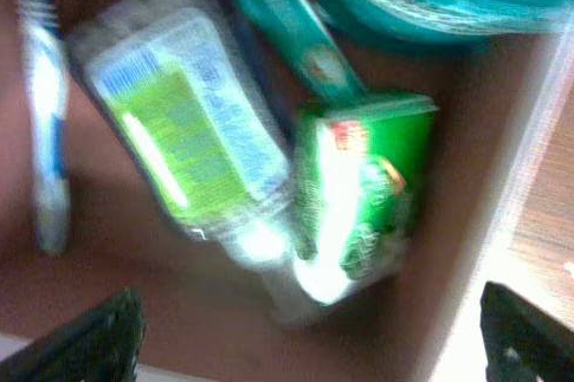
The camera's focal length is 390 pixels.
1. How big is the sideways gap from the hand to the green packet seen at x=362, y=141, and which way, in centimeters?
Right by 2.5 cm
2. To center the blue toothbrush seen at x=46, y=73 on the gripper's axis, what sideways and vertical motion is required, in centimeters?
Left by 10.7 cm, up by 4.0 cm
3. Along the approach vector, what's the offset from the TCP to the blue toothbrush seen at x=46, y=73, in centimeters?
9.1 cm
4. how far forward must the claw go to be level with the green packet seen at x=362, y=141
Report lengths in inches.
2.6 in
